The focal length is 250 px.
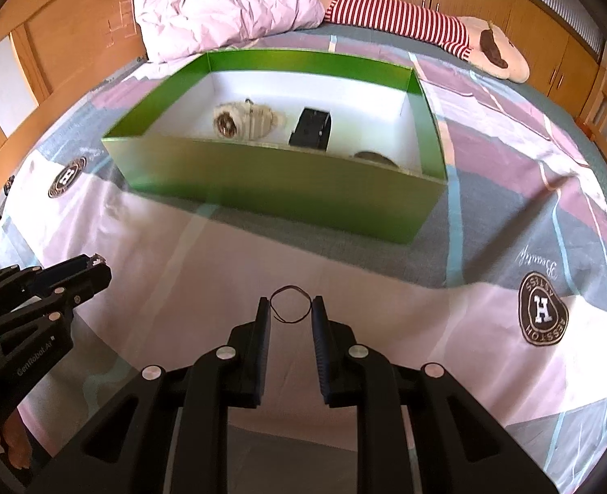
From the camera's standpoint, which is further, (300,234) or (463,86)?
(463,86)

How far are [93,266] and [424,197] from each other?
216mm

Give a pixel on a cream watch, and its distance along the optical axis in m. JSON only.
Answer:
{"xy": [248, 120], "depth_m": 0.220}

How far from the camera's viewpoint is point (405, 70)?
0.22 m

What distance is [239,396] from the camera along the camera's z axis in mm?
63

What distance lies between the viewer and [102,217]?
0.20m

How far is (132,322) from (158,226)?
0.281ft

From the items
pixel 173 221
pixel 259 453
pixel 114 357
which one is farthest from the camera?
pixel 173 221

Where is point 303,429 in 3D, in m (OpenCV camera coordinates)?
(0.001, 0.111, 0.123)

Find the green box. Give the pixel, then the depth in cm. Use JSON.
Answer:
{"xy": [280, 184], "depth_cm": 16.2}

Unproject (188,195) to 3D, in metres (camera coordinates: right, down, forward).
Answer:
(-0.100, -0.045, 0.198)

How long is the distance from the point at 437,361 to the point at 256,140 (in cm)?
26.0

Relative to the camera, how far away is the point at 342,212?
17.2 centimetres

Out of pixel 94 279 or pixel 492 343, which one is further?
pixel 492 343

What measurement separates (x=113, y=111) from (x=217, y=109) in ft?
1.00

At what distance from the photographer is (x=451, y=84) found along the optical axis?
0.38 metres

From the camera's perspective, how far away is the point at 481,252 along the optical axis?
0.18 metres

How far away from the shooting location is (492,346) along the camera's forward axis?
14.4 centimetres

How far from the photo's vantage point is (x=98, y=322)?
5.76 inches
